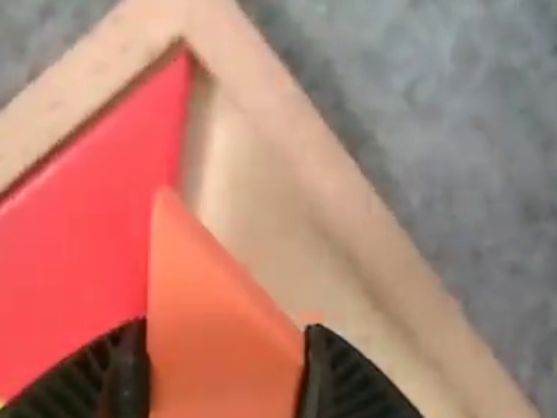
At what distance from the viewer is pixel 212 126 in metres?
0.123

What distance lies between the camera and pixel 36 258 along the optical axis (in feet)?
0.393

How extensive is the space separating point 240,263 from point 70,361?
0.039m

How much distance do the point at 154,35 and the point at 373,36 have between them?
39 mm

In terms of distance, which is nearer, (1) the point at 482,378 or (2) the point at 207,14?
(2) the point at 207,14

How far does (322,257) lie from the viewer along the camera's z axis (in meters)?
0.135

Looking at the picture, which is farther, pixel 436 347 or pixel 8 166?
pixel 436 347

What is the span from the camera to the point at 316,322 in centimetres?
13.9

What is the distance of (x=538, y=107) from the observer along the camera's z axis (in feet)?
0.432

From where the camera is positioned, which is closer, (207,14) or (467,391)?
(207,14)

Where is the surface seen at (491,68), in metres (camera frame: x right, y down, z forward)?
(0.038, -0.025, 0.128)

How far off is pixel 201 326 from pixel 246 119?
3.8 cm

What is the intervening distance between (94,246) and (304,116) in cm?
4.4

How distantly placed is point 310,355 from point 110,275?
39 millimetres

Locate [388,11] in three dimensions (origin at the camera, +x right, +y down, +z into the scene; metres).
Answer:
(0.019, -0.035, 0.123)

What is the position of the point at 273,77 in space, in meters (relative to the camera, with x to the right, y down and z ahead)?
(-0.001, -0.022, 0.115)

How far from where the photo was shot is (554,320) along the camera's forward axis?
0.146 metres

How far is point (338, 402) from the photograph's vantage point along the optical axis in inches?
4.18

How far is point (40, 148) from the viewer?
11.4 centimetres

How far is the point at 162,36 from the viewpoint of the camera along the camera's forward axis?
0.110 m

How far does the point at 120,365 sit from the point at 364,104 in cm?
6.4
